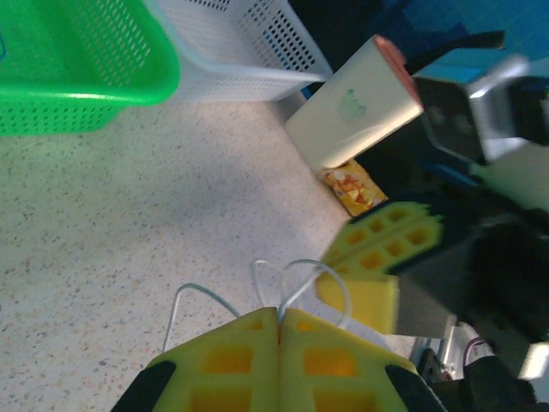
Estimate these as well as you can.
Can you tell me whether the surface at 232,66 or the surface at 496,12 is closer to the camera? The surface at 232,66.
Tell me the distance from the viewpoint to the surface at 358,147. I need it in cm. 54.0 cm.
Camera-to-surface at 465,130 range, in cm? 14.2 cm.
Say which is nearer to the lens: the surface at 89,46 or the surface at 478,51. The surface at 478,51.
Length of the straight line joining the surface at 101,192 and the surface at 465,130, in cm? 29.3 cm.
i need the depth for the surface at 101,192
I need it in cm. 30.7 cm.
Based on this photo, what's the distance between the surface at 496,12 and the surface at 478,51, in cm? 56.8 cm.
